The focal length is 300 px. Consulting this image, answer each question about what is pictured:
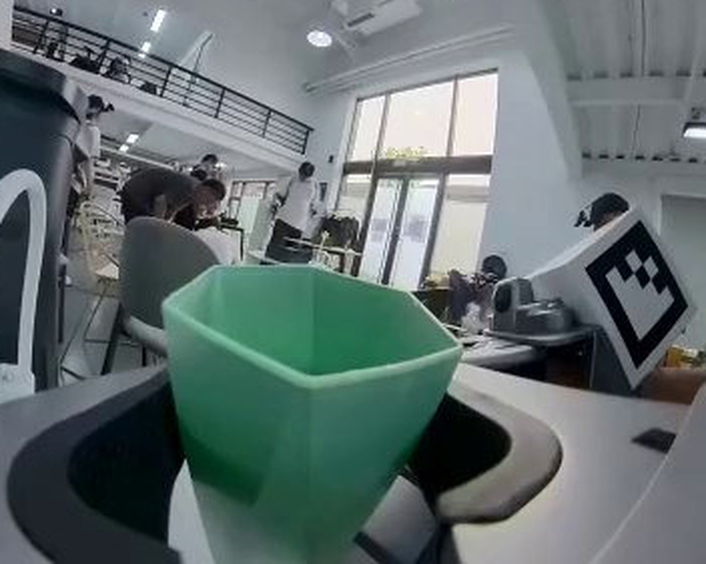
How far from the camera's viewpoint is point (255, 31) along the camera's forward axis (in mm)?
4510

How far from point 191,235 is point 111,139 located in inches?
256.54

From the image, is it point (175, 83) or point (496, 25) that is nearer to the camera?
point (496, 25)

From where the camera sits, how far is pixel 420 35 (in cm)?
435.7

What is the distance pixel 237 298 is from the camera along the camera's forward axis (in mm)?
106

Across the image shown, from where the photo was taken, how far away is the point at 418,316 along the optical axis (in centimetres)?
10.4

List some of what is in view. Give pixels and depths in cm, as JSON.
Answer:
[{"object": "green cup", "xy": [299, 390], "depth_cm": 5.9}]

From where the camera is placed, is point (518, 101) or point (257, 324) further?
point (518, 101)

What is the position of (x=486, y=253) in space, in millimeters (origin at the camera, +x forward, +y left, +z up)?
(4379, -1941, 354)

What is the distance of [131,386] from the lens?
72 mm

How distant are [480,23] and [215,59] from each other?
4.880 meters

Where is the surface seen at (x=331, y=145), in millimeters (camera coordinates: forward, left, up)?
(6220, 395, 2991)

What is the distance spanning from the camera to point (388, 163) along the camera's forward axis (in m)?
5.662

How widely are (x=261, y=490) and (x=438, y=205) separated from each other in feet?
17.775

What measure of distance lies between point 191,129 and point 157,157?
1220 mm

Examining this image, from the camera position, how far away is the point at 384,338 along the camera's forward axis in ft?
0.373

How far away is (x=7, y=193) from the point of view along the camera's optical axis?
102mm

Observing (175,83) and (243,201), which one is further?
(243,201)
